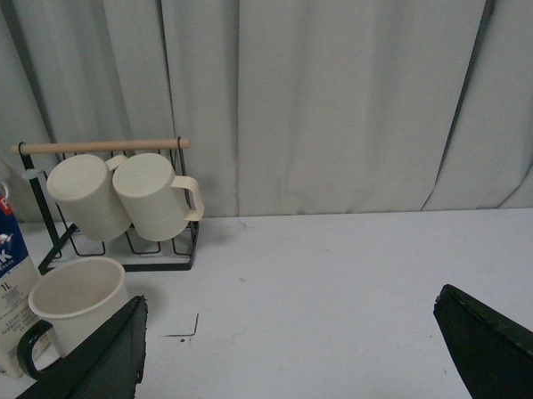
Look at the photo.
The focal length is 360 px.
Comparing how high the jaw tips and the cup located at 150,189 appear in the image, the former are lower.
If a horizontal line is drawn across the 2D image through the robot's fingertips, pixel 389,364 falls below it.
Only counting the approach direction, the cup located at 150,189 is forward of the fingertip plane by 31 centimetres.
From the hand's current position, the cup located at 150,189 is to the left.
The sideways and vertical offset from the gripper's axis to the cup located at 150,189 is 13 centimetres left and 11 centimetres down.
